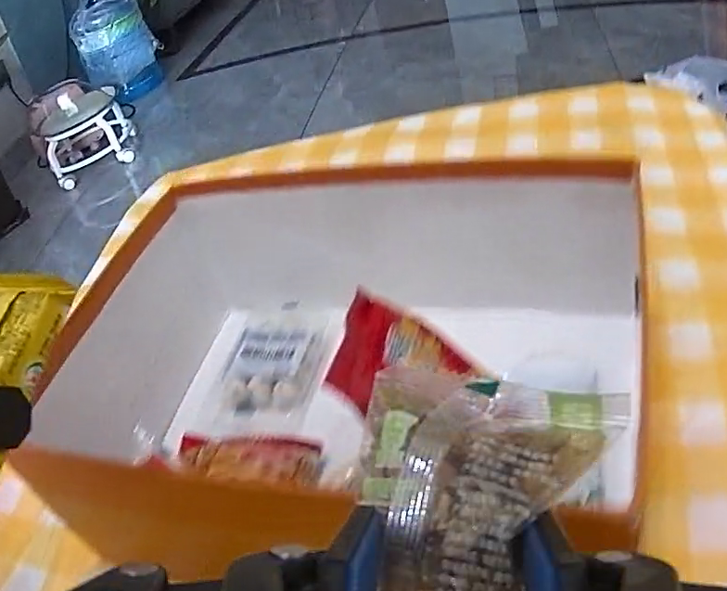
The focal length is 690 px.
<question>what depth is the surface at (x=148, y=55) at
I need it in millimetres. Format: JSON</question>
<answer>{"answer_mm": 2342}</answer>
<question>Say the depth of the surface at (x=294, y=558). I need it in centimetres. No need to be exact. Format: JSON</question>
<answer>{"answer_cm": 10}</answer>
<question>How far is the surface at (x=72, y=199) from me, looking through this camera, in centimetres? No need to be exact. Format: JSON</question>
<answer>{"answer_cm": 184}</answer>
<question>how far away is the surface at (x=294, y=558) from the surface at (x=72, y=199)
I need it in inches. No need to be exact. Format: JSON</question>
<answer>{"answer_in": 77}</answer>
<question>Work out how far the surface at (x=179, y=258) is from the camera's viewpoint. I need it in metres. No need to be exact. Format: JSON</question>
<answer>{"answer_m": 0.46}</answer>
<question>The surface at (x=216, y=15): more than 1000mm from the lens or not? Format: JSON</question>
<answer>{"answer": true}</answer>
